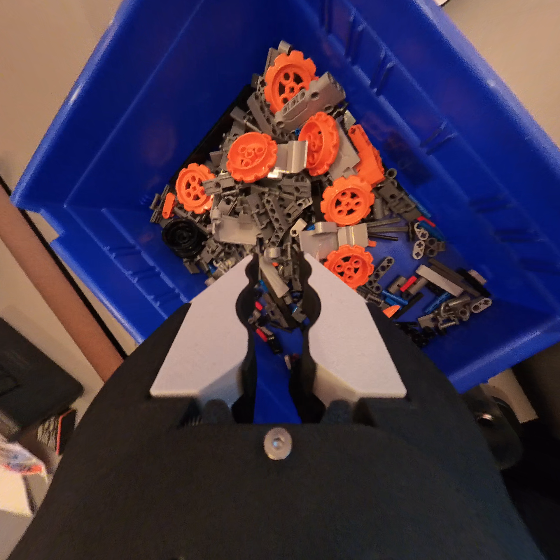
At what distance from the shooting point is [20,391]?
219 mm

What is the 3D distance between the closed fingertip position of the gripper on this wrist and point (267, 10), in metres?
0.16

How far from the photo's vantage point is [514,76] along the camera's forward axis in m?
0.17

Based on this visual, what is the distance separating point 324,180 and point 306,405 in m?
0.19

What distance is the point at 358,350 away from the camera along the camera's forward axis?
2.91 inches

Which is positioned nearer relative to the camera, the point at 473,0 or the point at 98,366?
the point at 473,0

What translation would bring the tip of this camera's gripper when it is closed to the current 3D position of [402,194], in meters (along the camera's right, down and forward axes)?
(0.091, -0.049, 0.024)

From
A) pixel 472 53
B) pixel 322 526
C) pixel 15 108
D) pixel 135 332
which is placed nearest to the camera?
pixel 322 526

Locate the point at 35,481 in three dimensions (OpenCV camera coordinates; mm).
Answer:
(-322, 265, 309)

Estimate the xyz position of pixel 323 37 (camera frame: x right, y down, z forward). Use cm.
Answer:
(2.6, -14.8, 14.4)

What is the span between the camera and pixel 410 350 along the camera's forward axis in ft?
0.24

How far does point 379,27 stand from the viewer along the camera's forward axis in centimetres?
11.1

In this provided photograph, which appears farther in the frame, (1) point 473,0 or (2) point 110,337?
(2) point 110,337

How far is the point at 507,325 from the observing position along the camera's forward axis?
16.7 cm

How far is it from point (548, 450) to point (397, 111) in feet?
1.09

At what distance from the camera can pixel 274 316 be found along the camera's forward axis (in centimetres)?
22.1

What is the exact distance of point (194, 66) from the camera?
0.15 metres

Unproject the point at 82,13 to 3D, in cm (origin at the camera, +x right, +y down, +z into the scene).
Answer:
(-17.7, -24.0, 21.2)

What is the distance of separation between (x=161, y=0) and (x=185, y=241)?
5.47 inches

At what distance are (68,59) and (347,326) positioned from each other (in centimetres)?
34.7

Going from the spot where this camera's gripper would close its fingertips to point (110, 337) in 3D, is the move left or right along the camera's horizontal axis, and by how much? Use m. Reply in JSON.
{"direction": "left", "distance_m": 0.205}

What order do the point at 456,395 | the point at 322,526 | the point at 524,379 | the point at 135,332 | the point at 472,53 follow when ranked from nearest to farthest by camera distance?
1. the point at 322,526
2. the point at 456,395
3. the point at 472,53
4. the point at 135,332
5. the point at 524,379

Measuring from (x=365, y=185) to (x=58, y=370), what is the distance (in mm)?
351

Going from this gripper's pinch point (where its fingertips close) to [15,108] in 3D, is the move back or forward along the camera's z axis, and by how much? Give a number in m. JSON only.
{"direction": "forward", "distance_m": 0.090}

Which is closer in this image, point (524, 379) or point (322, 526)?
point (322, 526)

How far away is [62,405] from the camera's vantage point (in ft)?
0.76

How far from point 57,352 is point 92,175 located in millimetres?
206
